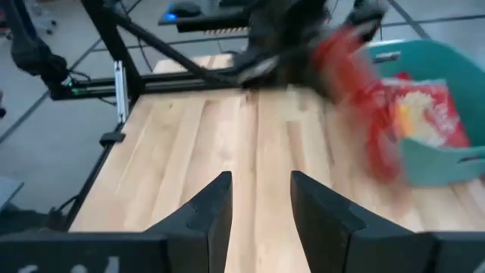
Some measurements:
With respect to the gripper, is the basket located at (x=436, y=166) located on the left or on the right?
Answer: right
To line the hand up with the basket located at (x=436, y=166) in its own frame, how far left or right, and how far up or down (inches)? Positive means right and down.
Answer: 10, 4
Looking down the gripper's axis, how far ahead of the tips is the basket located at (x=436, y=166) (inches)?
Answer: 8
